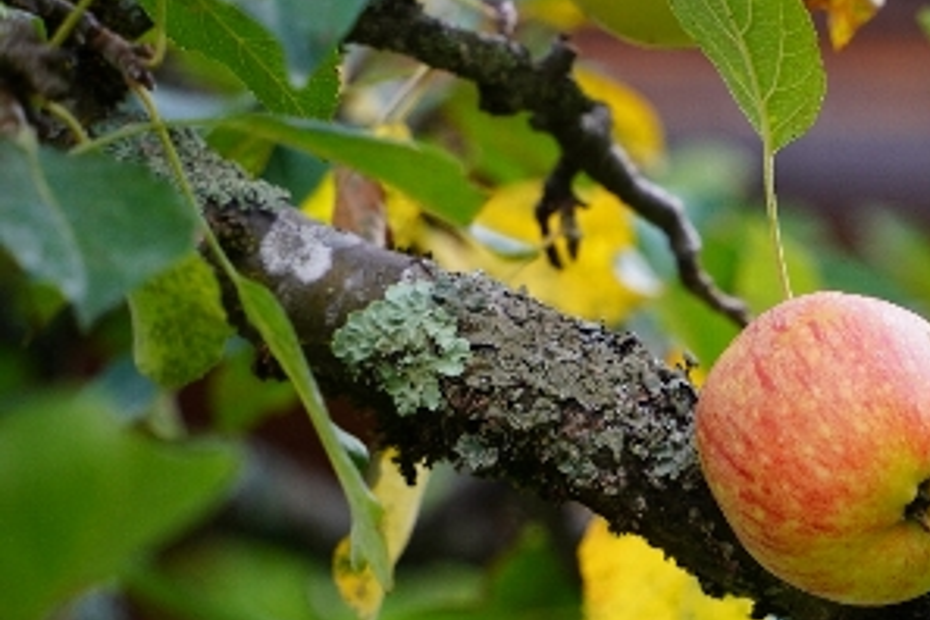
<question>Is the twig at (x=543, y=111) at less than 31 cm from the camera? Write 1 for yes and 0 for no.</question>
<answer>0</answer>
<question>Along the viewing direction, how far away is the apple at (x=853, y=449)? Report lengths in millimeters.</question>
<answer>Approximately 524 mm.</answer>
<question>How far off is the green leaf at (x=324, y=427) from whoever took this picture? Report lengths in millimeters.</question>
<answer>514 mm, roughly.</answer>
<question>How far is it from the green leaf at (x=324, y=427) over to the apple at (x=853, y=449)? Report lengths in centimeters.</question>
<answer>Around 10.2 cm.</answer>
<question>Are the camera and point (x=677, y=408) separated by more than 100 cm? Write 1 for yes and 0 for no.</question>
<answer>0</answer>
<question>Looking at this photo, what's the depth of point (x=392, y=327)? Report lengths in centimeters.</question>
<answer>Roughly 55.3 cm from the viewpoint.</answer>
